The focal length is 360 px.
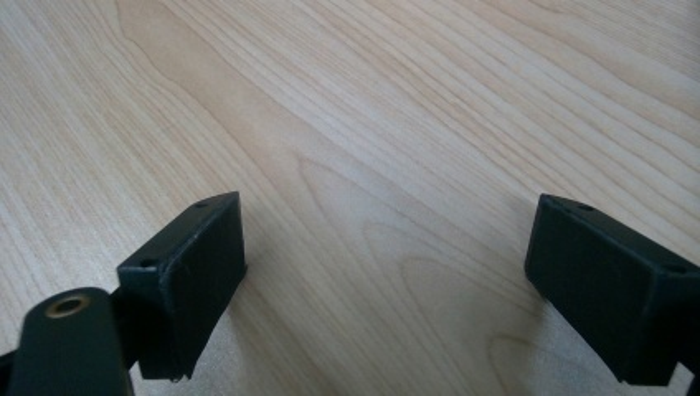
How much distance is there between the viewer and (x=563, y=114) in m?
0.127

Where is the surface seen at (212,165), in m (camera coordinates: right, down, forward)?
(-0.045, -0.010, 0.117)

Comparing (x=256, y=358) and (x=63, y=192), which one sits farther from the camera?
(x=63, y=192)

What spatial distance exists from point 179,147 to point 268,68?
0.149 ft

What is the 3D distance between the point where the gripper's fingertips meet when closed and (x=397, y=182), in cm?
1.3

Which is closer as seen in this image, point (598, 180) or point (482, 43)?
point (598, 180)

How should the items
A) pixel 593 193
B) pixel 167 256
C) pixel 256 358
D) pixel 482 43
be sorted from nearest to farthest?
pixel 167 256
pixel 256 358
pixel 593 193
pixel 482 43

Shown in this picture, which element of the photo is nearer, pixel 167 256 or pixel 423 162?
pixel 167 256

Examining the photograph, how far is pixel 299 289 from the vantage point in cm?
9.8

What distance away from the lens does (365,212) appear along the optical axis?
109 mm

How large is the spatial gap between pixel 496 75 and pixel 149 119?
12.8cm

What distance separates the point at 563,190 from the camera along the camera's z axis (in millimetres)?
113

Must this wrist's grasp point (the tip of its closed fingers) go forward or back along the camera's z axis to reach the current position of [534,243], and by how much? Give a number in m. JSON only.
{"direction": "back", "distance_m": 0.025}

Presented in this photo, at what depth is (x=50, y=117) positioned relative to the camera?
0.417 ft

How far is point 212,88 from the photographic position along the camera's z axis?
5.26 inches

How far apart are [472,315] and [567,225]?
0.035 m

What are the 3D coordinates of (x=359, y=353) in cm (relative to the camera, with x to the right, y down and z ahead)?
(0.2, 4.0, 9.1)

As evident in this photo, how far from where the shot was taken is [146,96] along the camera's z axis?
132mm

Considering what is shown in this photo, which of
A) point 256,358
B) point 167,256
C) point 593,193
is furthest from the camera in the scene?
point 593,193

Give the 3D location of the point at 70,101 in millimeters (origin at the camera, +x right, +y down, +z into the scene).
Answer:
(-103, -35, 131)

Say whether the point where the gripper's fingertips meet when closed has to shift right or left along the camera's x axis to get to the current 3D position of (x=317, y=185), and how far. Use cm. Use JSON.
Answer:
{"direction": "left", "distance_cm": 1.9}

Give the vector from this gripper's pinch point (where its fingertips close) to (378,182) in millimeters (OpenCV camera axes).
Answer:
(1, -11, 2)

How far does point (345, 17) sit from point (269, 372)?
0.137m

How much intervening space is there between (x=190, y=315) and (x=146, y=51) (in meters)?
0.123

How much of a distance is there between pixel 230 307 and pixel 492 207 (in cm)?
8.2

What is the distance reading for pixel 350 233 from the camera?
0.348 feet

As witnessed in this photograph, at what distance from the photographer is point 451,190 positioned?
0.113 m
